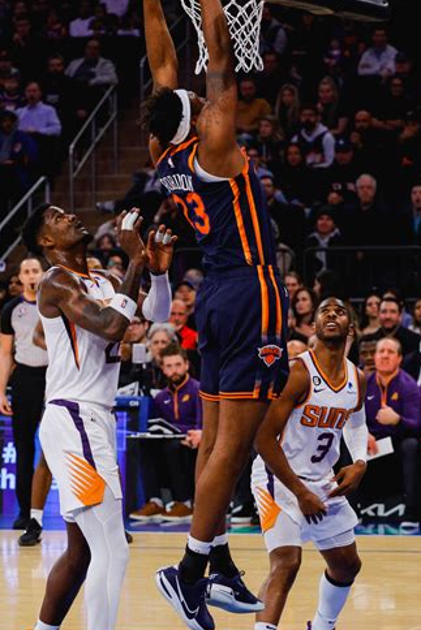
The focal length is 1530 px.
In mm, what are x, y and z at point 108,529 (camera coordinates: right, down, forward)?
(-456, 962, 6880)

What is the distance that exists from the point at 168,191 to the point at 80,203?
13.1 metres

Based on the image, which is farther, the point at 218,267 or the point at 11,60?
the point at 11,60

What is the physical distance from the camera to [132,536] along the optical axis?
12.3 m

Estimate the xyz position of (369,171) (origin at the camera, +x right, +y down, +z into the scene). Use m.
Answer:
(1.74, -1.58, 16.73)

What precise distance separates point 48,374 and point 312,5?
235 centimetres

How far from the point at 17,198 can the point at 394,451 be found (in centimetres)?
775

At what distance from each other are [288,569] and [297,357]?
3.70ft

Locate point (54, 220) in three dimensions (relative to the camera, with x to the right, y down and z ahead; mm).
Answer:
(-746, -451, 7291)

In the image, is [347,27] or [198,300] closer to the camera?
[198,300]

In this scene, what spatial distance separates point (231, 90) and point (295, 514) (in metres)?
2.23

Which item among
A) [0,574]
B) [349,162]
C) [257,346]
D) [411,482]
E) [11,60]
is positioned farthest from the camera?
[11,60]

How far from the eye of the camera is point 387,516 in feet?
43.1

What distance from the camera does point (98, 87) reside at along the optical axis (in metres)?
20.3

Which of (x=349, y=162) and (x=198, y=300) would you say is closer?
(x=198, y=300)

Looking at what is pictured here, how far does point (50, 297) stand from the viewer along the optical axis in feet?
22.9

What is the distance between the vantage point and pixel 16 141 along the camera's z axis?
62.9ft

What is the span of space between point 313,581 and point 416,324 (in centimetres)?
452

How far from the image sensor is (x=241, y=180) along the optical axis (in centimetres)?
662

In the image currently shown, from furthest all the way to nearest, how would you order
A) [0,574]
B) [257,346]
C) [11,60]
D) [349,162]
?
1. [11,60]
2. [349,162]
3. [0,574]
4. [257,346]

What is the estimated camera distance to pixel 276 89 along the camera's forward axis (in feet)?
60.6

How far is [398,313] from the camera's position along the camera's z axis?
1368 cm

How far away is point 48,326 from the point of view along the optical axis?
23.4 feet
